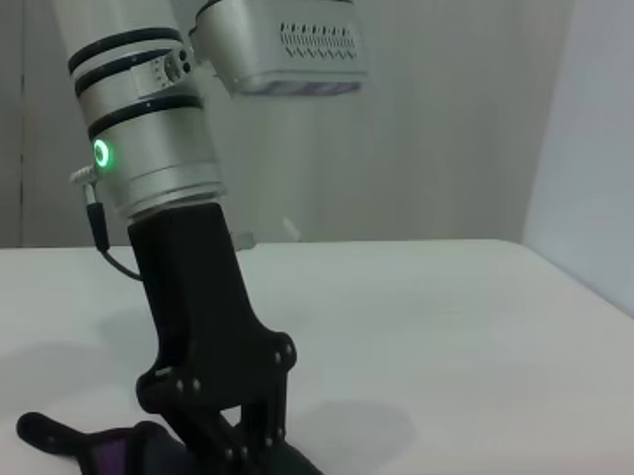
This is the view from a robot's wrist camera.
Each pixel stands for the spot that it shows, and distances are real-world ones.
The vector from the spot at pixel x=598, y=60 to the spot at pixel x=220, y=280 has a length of 44.3 centimetres.
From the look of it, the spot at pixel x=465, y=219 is 125.2 centimetres from the camera.
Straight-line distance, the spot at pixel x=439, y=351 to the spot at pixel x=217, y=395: 25.9 centimetres.
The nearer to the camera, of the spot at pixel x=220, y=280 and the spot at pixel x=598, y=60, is the spot at pixel x=220, y=280.
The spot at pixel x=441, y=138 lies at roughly 128.4 centimetres from the camera.
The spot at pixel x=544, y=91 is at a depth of 110.9 centimetres.
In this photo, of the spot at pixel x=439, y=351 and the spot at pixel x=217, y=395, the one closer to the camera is the spot at pixel x=217, y=395.
